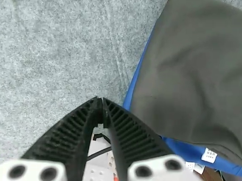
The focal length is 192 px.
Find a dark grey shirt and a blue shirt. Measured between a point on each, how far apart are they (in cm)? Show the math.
Dark grey shirt: at (194, 71), depth ≈ 19.1 cm
Blue shirt: at (186, 147), depth ≈ 21.9 cm
Gap across the image ≈ 8.6 cm
Depth gap = 21.9 - 19.1 = 2.8 cm
Total distance = sqrt(gap across the image^2 + depth gap^2) = sqrt(8.6^2 + 2.8^2) = 9.0 cm
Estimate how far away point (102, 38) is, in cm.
22.7
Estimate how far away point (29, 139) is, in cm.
26.1
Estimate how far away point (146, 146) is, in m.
0.09
